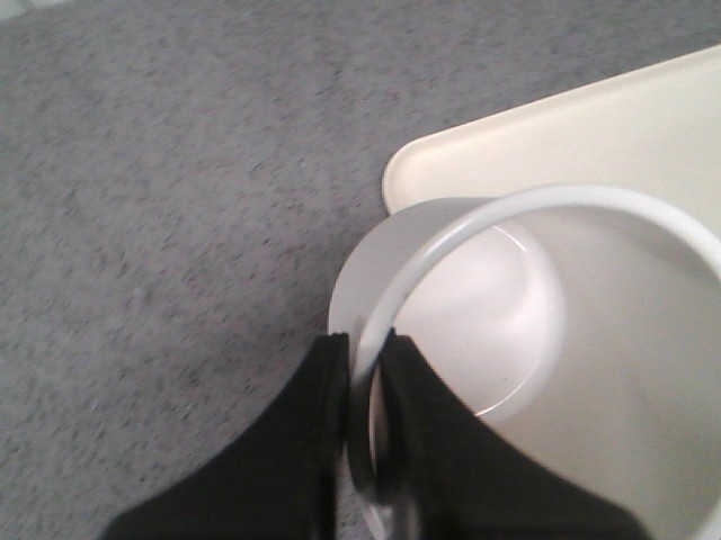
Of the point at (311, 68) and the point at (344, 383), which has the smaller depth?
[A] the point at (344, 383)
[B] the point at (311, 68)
[A] the point at (344, 383)
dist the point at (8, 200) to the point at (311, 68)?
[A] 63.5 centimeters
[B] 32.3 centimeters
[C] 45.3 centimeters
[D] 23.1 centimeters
[D] 23.1 centimeters
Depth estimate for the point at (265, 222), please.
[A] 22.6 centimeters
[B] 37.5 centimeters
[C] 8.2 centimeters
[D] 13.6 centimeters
[B] 37.5 centimeters
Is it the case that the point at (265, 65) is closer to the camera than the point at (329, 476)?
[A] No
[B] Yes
[A] No
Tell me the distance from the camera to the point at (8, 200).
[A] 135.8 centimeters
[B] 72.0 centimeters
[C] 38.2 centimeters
[C] 38.2 centimeters
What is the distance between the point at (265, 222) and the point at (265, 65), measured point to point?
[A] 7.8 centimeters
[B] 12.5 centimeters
[B] 12.5 centimeters
